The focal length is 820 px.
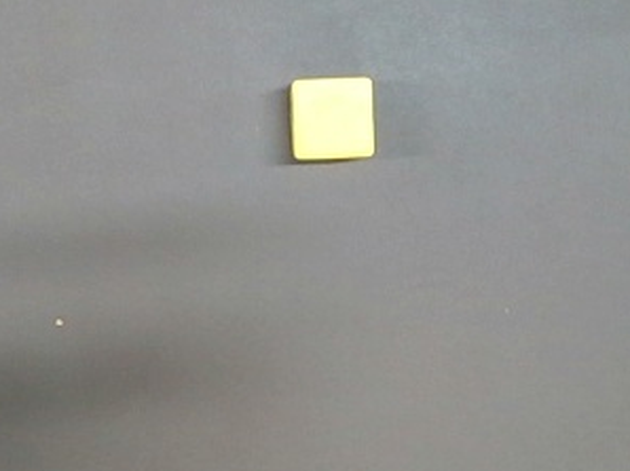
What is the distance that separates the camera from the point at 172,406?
57.7 cm

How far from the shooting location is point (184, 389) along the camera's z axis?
1.890ft

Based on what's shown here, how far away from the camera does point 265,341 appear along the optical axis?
0.574 metres

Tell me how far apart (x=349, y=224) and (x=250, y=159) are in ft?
0.267

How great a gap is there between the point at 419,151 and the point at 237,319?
6.71 inches

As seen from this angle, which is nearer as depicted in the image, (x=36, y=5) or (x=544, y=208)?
(x=36, y=5)

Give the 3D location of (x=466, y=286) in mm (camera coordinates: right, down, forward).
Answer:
(103, 35, 576)

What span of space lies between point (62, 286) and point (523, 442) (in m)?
0.343

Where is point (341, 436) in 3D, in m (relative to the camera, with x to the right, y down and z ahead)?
(0.018, 0.143, 0.586)

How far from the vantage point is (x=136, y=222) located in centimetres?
55.8

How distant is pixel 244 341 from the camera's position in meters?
0.573

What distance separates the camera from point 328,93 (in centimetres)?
50.3

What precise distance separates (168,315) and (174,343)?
0.066ft

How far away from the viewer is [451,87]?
0.557 m

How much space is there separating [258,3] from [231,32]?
27 millimetres

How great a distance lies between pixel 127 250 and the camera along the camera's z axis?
56.1cm

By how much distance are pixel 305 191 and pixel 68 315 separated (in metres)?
0.188

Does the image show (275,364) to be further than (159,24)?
Yes

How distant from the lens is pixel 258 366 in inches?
22.70

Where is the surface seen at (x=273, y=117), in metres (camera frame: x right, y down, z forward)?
(-0.029, -0.080, 0.554)
